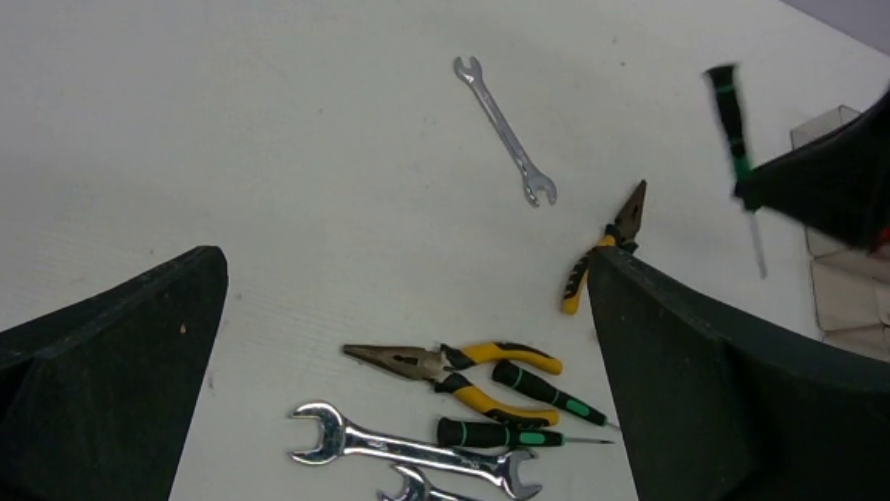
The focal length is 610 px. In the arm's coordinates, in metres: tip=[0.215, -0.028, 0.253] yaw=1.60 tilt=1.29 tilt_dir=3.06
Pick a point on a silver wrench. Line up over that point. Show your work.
Silver wrench: pixel (416, 500)
Going straight down, the gripper lands at: (269, 366)
Error right in the image ≈ 0.101 m
Error up in the image ≈ -0.080 m
Image right, in the arm's axes = (cos(yaw), sin(yaw)) = (cos(1.60), sin(1.60)) = (-0.029, 1.000)
Image up, in the arm's axes = (-sin(yaw), cos(yaw)) = (-1.000, -0.029)
Move = error right * image right + error up * image up = 0.101 * (-0.029, 1.000) + (-0.080) * (-1.000, -0.029) = (0.077, 0.103) m
New position = tip + move = (0.215, -0.028) + (0.077, 0.103) = (0.292, 0.075) m
Distance to move = sqrt(0.077^2 + 0.103^2) = 0.129 m
Lined up before moving (within 0.02 m)? 0.129 >= 0.02, so no
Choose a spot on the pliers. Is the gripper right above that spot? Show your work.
Pliers: pixel (413, 362)
Going straight down, the gripper lands at: (269, 366)
Error right in the image ≈ 0.095 m
Error up in the image ≈ 0.005 m
Image right, in the arm's axes = (cos(yaw), sin(yaw)) = (cos(1.60), sin(1.60)) = (-0.029, 1.000)
Image up, in the arm's axes = (-sin(yaw), cos(yaw)) = (-1.000, -0.029)
Move = error right * image right + error up * image up = 0.095 * (-0.029, 1.000) + 0.005 * (-1.000, -0.029) = (-0.008, 0.095) m
New position = tip + move = (0.215, -0.028) + (-0.008, 0.095) = (0.207, 0.067) m
Distance to move = sqrt((-0.008)^2 + 0.095^2) = 0.095 m
Lined up (within 0.02 m)? 0.095 >= 0.02, so no
